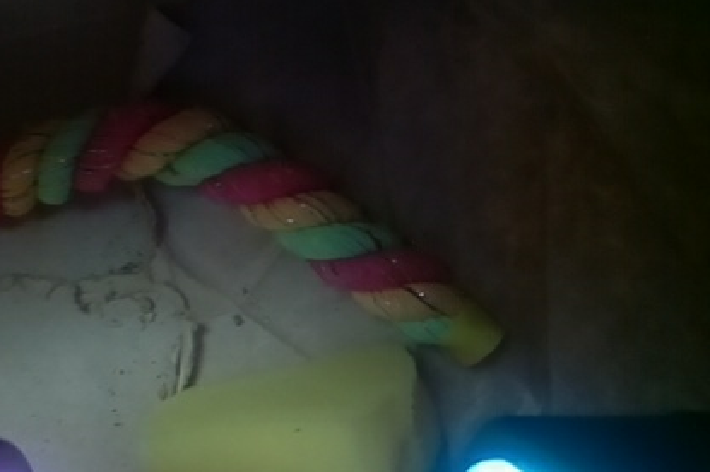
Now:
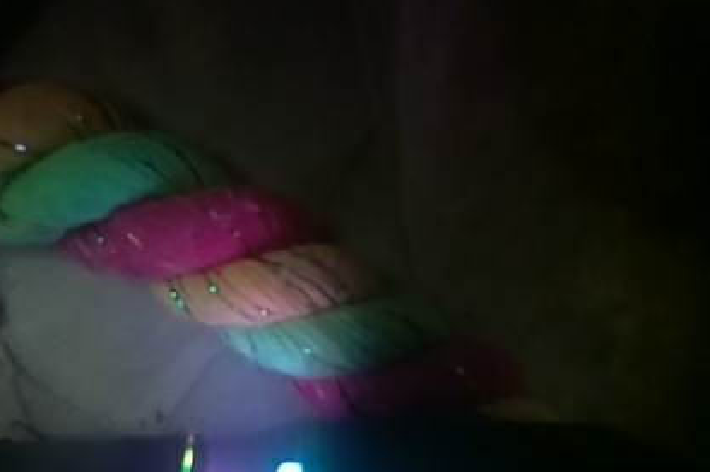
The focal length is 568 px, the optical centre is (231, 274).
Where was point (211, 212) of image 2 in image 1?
[269, 173]
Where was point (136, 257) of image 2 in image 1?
[233, 194]
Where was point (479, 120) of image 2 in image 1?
[419, 130]
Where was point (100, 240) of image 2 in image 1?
[217, 185]
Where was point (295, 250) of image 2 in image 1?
[310, 193]
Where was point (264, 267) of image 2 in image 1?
[294, 201]
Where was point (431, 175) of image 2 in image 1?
[391, 160]
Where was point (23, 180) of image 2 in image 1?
[184, 155]
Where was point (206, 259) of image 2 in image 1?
[266, 195]
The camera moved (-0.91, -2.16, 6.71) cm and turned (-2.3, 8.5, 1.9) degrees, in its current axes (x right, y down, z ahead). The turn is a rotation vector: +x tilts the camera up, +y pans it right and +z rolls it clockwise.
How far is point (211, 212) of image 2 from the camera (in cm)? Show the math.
In image 1: (269, 173)
Lens distortion: small
Corrected for the turn = (269, 173) rotated by (2.3, -8.5, -1.9) degrees = (181, 149)
Disparity in y = 149 − 212 = -63 px
Pixels from centre = 149 − 274 = -125 px
Depth = (focal length × move down − pixels from centre × move ahead) ÷ disparity = (568 × (-2.16) − (-125) × 6.71) ÷ (-63) = (-1226.88 − (-838.75)) ÷ (-63) = -388.13 ÷ (-63) = 6.2 cm
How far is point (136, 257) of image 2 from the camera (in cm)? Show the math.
In image 1: (233, 194)
Lens distortion: small
Corrected for the turn = (233, 194) rotated by (2.3, -8.5, -1.9) degrees = (145, 171)
Disparity in y = 171 − 257 = -86 px
Pixels from centre = 171 − 274 = -103 px
Depth = (focal length × move down − pixels from centre × move ahead) ÷ disparity = (568 × (-2.16) − (-103) × 6.71) ÷ (-86) = (-1226.88 − (-691.13)) ÷ (-86) = -535.75 ÷ (-86) = 6.2 cm
